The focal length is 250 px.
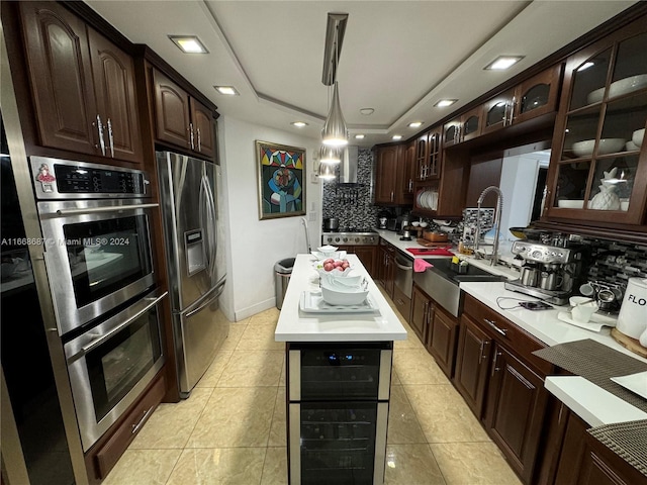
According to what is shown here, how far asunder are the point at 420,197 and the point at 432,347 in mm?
2049

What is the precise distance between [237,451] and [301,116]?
296cm

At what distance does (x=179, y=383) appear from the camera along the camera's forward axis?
1.87m

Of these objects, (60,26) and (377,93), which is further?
(377,93)

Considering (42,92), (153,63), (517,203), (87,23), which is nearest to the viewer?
(42,92)

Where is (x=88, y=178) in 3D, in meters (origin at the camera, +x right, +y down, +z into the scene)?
(-1.08, -0.29, 1.15)

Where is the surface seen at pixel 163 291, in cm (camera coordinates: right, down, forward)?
(-109, 33, 170)

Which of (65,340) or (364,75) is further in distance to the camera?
(364,75)

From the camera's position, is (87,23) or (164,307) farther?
(164,307)

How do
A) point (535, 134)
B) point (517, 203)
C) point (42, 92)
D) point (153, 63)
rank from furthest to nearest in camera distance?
point (517, 203) → point (535, 134) → point (153, 63) → point (42, 92)

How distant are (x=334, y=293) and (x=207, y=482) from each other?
4.04 feet

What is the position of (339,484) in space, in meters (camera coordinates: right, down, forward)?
(0.08, 1.24, 1.28)

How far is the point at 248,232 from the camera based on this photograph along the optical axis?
304 cm

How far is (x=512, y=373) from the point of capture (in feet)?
4.47

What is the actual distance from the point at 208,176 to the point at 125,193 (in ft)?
2.62

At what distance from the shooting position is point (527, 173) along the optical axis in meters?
2.25

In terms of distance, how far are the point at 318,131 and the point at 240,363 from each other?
2919 mm

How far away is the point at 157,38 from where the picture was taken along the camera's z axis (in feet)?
4.49

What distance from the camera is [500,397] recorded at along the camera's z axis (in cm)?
145

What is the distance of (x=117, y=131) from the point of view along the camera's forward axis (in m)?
1.34

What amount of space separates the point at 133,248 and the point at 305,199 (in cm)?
254

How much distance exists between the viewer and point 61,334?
1.04 m

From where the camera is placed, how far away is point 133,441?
5.17 feet
